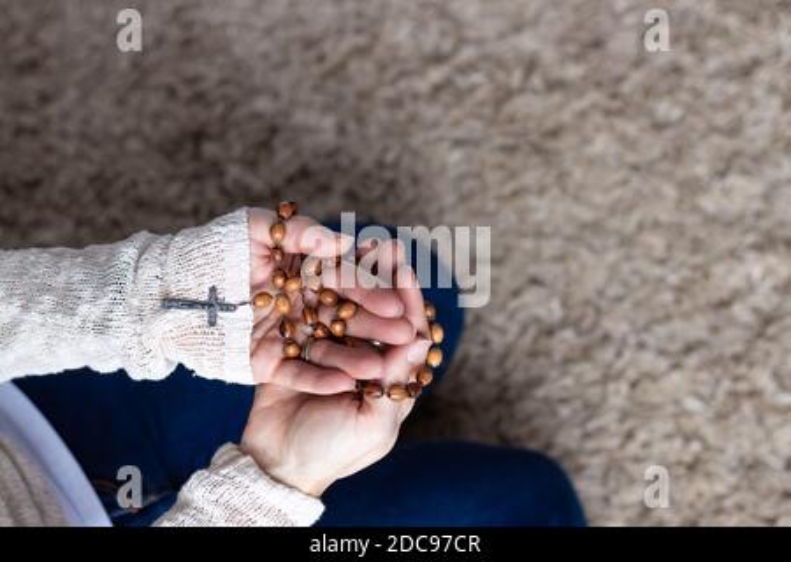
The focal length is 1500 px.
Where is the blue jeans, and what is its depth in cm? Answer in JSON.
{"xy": [222, 415], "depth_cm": 107.8}
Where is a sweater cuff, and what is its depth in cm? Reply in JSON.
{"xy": [195, 281], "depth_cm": 91.0}
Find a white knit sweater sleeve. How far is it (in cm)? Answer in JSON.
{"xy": [239, 497], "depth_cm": 92.9}
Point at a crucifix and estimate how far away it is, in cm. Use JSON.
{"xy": [201, 306], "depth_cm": 90.9}
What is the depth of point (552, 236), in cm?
124.2
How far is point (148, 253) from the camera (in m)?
0.930
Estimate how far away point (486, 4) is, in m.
1.260
